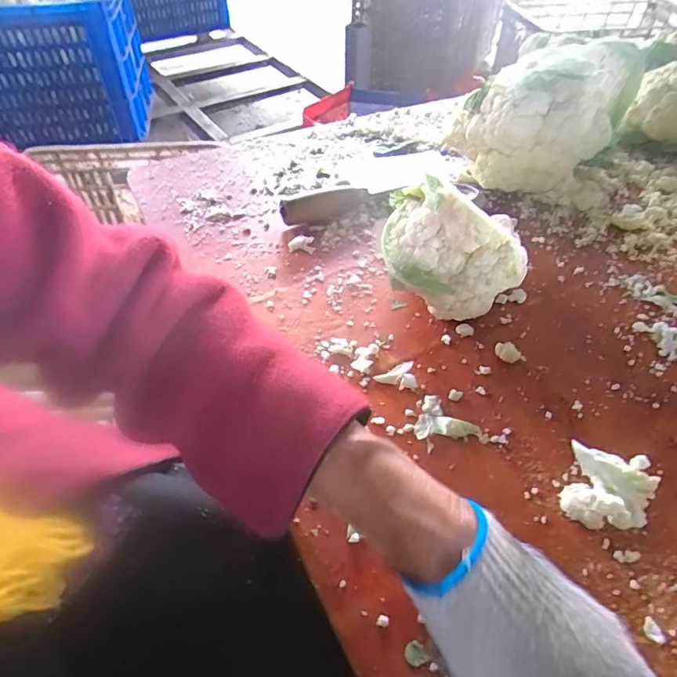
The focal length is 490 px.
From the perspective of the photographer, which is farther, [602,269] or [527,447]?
[602,269]

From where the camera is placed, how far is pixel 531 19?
1464 millimetres

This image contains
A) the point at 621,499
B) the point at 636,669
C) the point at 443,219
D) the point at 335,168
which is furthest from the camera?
the point at 335,168

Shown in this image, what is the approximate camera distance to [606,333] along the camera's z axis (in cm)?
41.5

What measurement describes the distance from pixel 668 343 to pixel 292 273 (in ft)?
1.08

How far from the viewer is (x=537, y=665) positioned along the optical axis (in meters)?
0.18

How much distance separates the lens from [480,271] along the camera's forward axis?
13.61 inches

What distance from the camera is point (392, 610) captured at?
27.4cm

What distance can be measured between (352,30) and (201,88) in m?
0.67

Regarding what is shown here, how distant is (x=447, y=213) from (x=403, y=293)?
117 millimetres

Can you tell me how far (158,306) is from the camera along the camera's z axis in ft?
0.83

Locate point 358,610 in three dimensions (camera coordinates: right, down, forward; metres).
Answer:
(0.011, 0.152, 0.274)

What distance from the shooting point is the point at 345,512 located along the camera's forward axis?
0.782ft

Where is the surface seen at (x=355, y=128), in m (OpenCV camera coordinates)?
(0.023, -0.291, 0.682)

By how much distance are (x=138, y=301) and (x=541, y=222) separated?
1.420 ft

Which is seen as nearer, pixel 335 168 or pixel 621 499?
pixel 621 499

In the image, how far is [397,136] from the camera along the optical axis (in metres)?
0.66

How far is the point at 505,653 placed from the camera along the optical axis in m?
0.19

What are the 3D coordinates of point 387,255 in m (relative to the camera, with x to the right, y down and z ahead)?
(0.037, -0.063, 0.375)

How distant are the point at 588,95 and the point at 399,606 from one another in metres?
0.46

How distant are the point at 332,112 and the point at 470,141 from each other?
42.2cm

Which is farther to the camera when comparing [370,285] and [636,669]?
[370,285]

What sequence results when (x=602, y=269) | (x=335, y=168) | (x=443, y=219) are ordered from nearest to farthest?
1. (x=443, y=219)
2. (x=602, y=269)
3. (x=335, y=168)
